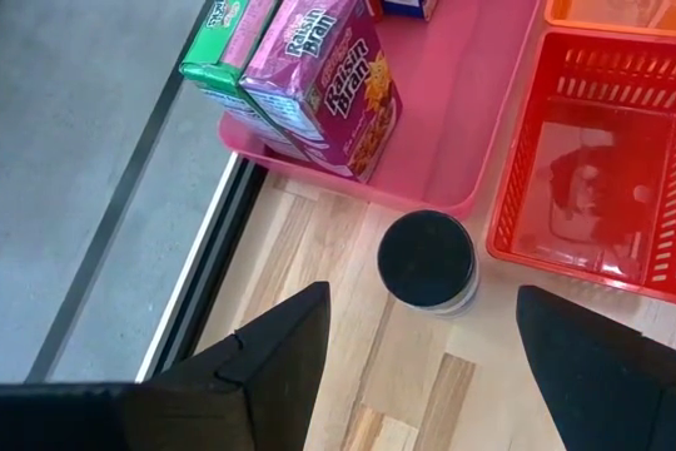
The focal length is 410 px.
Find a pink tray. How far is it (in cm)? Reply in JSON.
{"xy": [452, 55], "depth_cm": 33.0}
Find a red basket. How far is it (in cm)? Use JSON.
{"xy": [614, 192], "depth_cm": 27.5}
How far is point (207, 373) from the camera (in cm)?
6.0
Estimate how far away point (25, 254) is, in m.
1.448
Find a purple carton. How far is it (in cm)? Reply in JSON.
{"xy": [316, 80], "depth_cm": 21.0}
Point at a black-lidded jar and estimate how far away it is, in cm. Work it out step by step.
Position in the image: (427, 254)
Edge pixels: (414, 307), (445, 215)
Apparent size = sqrt((445 - 414)^2 + (307 - 215)^2) = 97 px
Physical size ≈ 4.4 cm
Distance from the camera = focal length * physical size / apparent size = 410 * 4.4 / 97 = 18.6 cm
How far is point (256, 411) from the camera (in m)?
0.061
